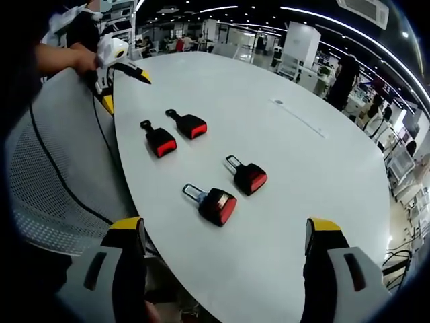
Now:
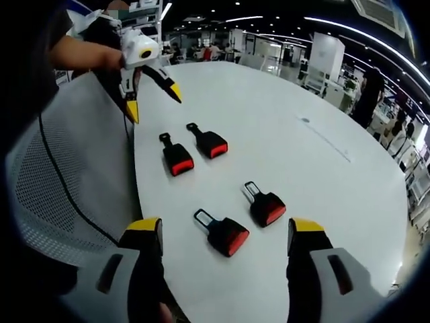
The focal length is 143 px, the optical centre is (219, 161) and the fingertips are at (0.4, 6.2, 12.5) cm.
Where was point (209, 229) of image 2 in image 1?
[198, 201]
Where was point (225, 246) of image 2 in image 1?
[216, 214]
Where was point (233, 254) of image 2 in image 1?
[225, 222]
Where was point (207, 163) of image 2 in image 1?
[188, 144]
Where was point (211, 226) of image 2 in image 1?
[200, 198]
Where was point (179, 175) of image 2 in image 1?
[164, 156]
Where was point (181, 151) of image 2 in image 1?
[163, 134]
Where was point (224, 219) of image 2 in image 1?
[211, 189]
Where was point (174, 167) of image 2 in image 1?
[158, 149]
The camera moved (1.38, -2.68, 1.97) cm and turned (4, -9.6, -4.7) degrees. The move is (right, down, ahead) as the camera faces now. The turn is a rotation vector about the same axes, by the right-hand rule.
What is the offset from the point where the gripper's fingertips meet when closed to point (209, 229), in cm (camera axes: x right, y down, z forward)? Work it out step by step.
Match in image 1: (198, 201)
Lens distortion: too large to triangulate
Depth ≈ 20.9 cm
Right of the camera ≈ -1.6 cm
Down from the camera ≈ 10.7 cm
Offset = (right, down, depth) - fingertips = (-1.6, 10.7, 20.9) - (0.4, 6.2, 12.5) = (-2.0, 4.5, 8.4) cm
Between the fingers? no
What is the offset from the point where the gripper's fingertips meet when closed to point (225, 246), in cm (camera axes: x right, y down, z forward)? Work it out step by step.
Match in image 1: (216, 214)
Lens distortion: too large to triangulate
Depth ≈ 18.1 cm
Right of the camera ≈ 0.9 cm
Down from the camera ≈ 12.1 cm
Offset = (right, down, depth) - fingertips = (0.9, 12.1, 18.1) - (0.4, 6.2, 12.5) = (0.5, 5.9, 5.6) cm
Between the fingers? no
